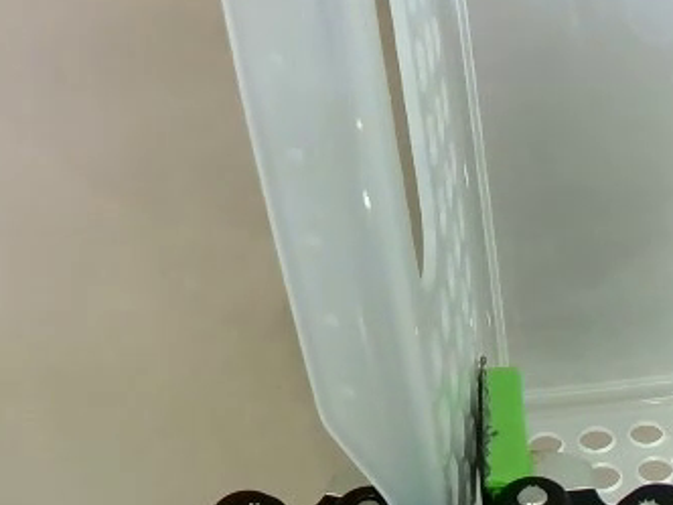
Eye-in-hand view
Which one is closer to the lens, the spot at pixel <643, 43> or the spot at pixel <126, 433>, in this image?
The spot at pixel <643, 43>.
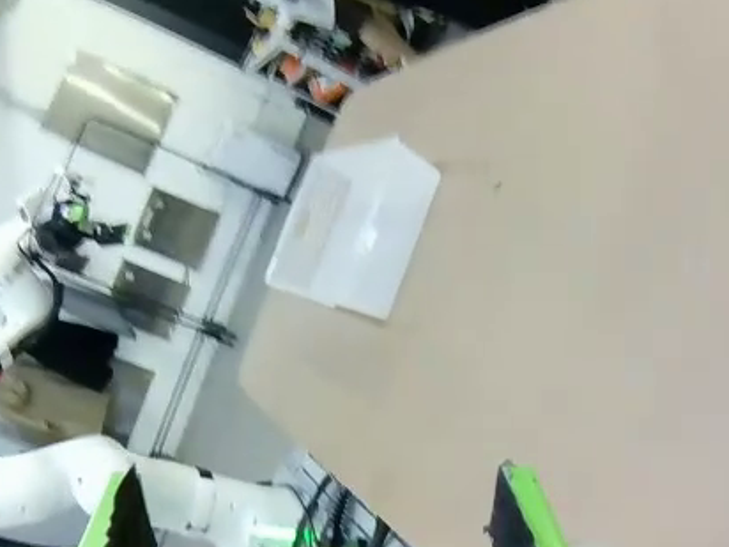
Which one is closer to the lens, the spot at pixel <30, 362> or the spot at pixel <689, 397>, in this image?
The spot at pixel <689, 397>.
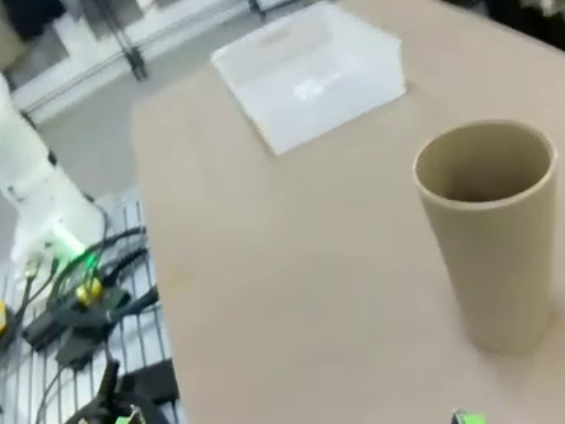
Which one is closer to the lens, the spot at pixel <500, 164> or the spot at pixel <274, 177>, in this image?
The spot at pixel <500, 164>.
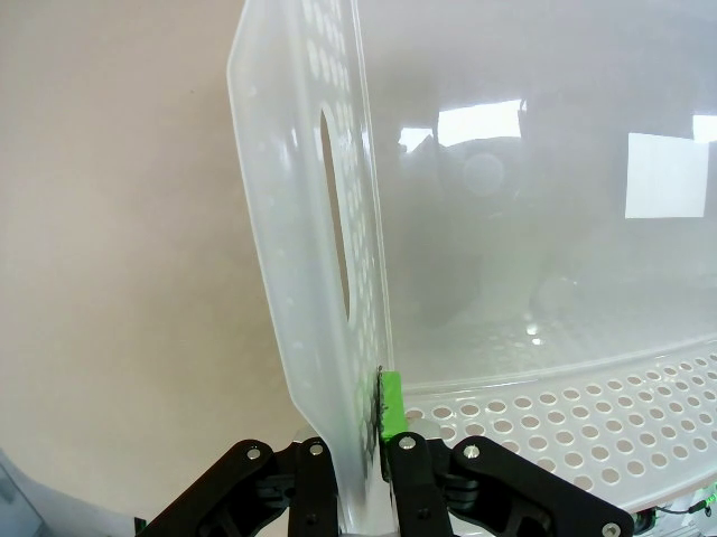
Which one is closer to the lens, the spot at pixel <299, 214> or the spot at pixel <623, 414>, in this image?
The spot at pixel <299, 214>.
